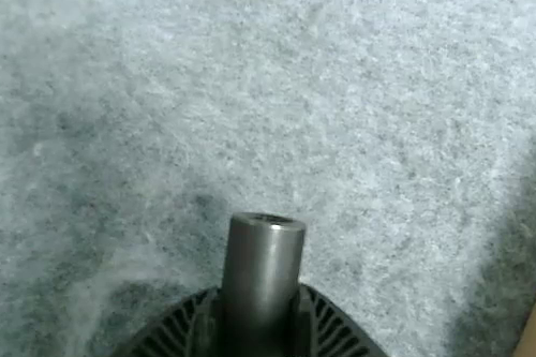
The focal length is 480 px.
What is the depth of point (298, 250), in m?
0.124
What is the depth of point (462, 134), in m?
0.232
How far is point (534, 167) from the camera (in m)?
0.231
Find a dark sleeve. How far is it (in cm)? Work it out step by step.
Pixel: (261, 284)
Opposite edges: (222, 287), (294, 296)
Size in the image = sqrt((294 - 222)^2 + (296 - 287)^2) = 73 px
True size: about 1.9 cm
Distance = focal length * true size / size in the image = 480 * 1.9 / 73 = 12.5 cm
